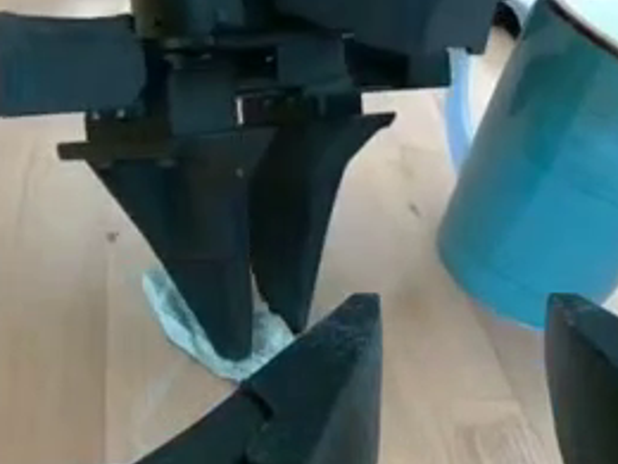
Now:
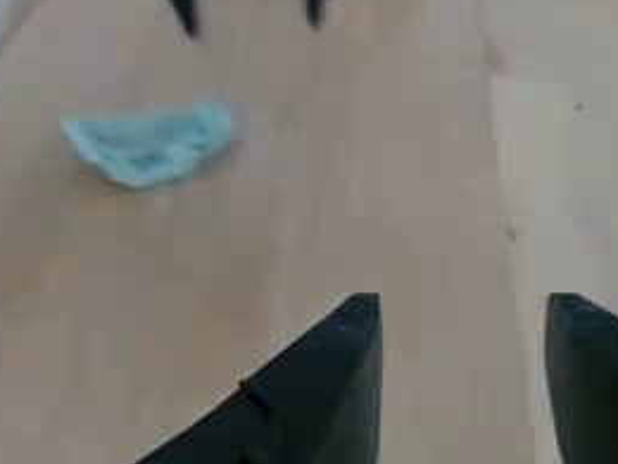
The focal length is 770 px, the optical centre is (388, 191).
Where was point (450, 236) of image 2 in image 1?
[45, 239]
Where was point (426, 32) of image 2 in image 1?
hidden
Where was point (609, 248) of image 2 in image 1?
hidden
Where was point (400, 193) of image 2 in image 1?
out of view
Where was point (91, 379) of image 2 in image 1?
out of view
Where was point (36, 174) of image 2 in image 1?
out of view
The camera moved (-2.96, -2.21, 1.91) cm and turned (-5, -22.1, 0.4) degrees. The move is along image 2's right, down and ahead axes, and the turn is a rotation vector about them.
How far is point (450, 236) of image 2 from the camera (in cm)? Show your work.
In image 1: (45, 239)
Lens distortion: small
Without the rotation = (45, 239) rotated by (5, 22.1, -0.4) degrees = (363, 171)
Shift in x = 363 - 450 = -87 px
Pixels from centre = 363 - 388 = -25 px
Depth = (focal length * move right - pixels from centre * move ahead) / shift = (770 * (-2.96) - (-25) * 1.91) / (-87) = (-2279.2 - (-47.75)) / (-87) = -2231.45 / (-87) = 25.6 cm
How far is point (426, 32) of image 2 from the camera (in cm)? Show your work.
In image 1: hidden, so can't triangulate
Depth ≈ 34.1 cm
